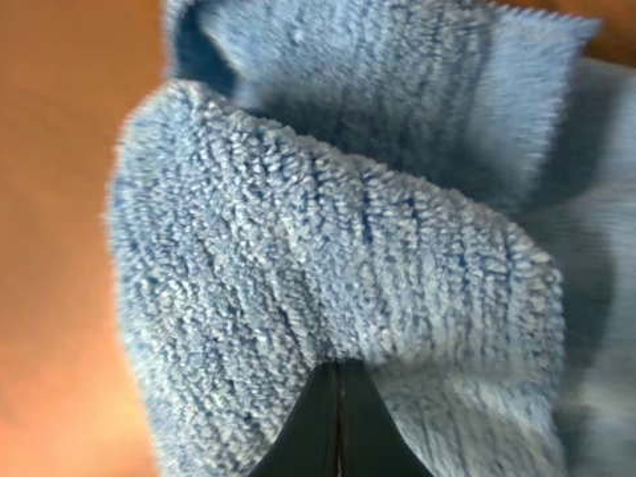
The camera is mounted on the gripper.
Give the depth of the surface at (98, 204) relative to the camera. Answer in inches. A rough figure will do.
Approx. 7 in
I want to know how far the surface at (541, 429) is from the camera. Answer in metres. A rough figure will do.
Approx. 0.10 m
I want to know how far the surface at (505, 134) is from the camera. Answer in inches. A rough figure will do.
Approx. 4 in
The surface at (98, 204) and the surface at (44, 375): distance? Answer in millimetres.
Approx. 88 mm
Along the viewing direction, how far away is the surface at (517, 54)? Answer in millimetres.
Approx. 99 mm
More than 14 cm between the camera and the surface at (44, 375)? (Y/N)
Y
